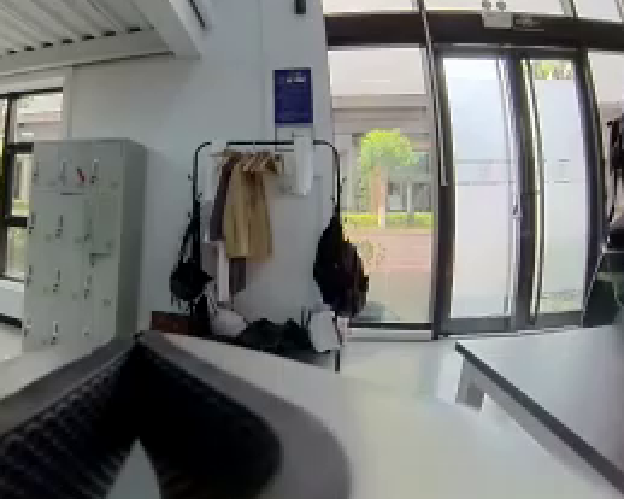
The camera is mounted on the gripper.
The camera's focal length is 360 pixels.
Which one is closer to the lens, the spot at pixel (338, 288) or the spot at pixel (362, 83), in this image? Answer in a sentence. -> I'd say the spot at pixel (338, 288).
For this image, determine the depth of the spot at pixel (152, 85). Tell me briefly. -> 9.1 feet, roughly.
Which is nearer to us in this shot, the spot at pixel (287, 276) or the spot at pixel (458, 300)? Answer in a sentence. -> The spot at pixel (287, 276) is closest.
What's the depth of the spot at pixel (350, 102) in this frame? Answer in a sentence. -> I'd say 10.5 feet.
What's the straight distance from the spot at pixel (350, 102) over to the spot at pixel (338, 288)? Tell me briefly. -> 5.3 feet
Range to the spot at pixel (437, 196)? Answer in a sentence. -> It's roughly 11.0 feet from the lens.
